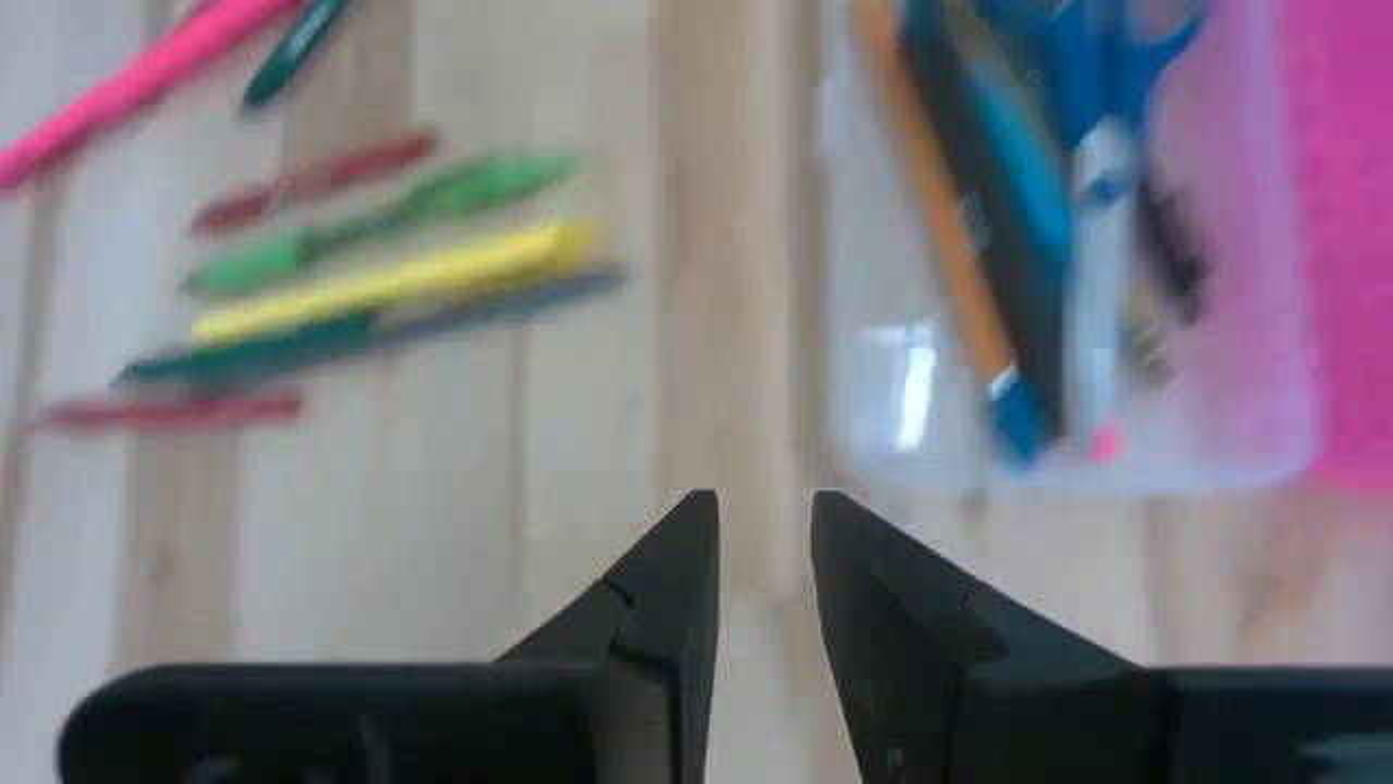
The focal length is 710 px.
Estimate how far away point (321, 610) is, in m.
0.226
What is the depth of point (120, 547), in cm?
23.0
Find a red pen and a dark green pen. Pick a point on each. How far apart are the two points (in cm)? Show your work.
Red pen: at (371, 164), depth ≈ 24.7 cm
Dark green pen: at (288, 46), depth ≈ 24.8 cm
Offset across the image ≈ 5.2 cm
Depth offset = 24.8 − 24.7 = 0.1 cm
Distance = √(offset across the image² + depth offset²) = √(5.2² + 0.1²) = 5.2 cm
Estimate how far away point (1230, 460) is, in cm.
21.1
